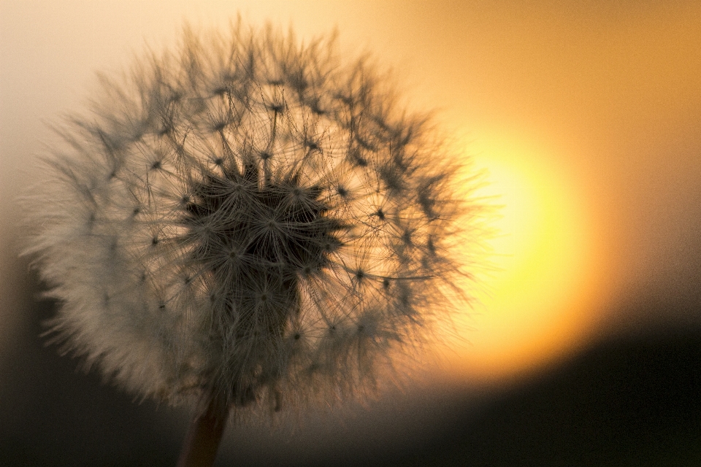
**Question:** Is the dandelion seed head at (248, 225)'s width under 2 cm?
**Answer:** Nope

